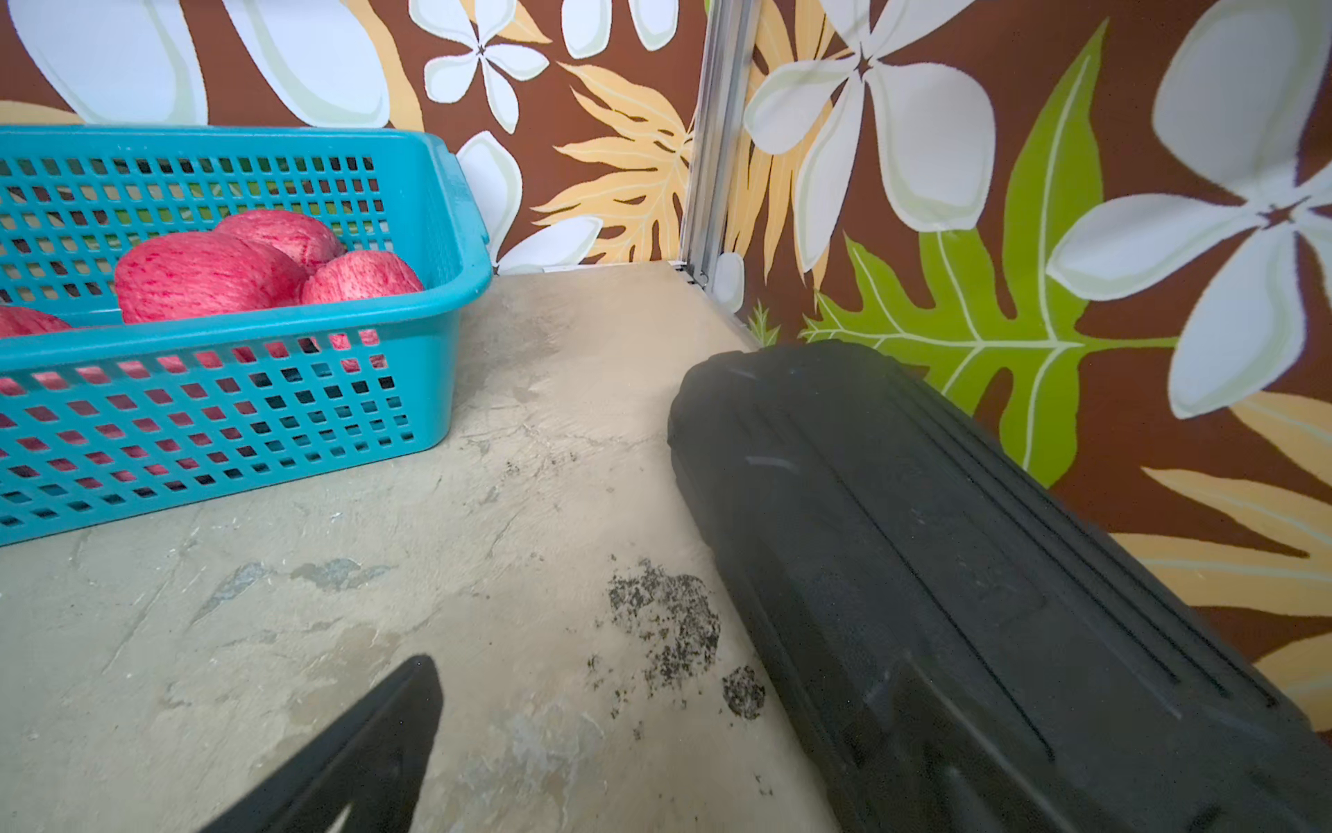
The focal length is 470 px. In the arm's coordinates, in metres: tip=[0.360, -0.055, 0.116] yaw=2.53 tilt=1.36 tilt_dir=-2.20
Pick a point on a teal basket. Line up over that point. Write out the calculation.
Teal basket: pixel (150, 418)
Spot straight below the gripper: (635, 828)
Offset right in the picture ≈ -0.207 m
Offset up in the picture ≈ 0.102 m
Picture right, in the arm's axes = (cos(yaw), sin(yaw)) = (cos(2.53), sin(2.53)) = (-0.819, 0.574)
Picture up, in the arm's axes = (-sin(yaw), cos(yaw)) = (-0.574, -0.819)
Move = offset right · picture right + offset up · picture up = -0.207 · (-0.819, 0.574) + 0.102 · (-0.574, -0.819) = (0.111, -0.202) m
Target = tip + move = (0.360, -0.055) + (0.111, -0.202) = (0.471, -0.257) m
Length of the move = √(0.111² + (-0.202)²) = 0.230 m
Lined up before the move (within 0.02 m)? 0.230 ≥ 0.02, so no
